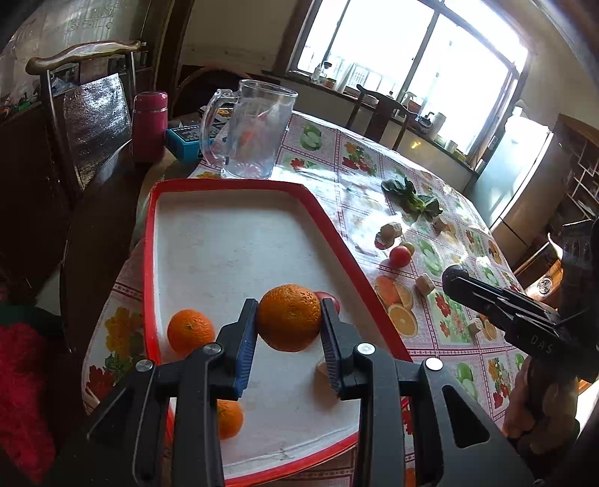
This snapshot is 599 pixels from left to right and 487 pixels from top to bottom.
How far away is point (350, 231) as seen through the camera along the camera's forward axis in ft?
1.092

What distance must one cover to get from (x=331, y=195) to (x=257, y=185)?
0.146 meters

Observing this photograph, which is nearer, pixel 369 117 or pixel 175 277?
pixel 175 277

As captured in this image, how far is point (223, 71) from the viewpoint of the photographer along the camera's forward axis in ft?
4.186

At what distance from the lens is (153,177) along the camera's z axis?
0.332 metres

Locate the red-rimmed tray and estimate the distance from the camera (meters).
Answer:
(318, 210), 0.297 meters

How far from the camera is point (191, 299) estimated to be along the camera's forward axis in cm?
18.7

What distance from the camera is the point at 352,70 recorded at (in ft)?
4.173

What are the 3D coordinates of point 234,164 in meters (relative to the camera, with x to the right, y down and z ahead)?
(-0.074, -0.113, 0.301)

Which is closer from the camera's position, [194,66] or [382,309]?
[382,309]

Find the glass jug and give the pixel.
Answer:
(258, 131)

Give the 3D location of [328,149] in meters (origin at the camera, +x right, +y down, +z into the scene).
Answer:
(0.088, -0.210, 0.468)

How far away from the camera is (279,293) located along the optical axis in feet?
0.359

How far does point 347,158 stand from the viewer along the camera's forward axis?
1.568ft

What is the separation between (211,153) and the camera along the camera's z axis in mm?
274

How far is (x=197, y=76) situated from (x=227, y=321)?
1849mm

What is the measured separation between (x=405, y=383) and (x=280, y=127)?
0.304m

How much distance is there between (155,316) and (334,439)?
176mm

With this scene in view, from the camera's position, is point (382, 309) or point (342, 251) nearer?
point (382, 309)
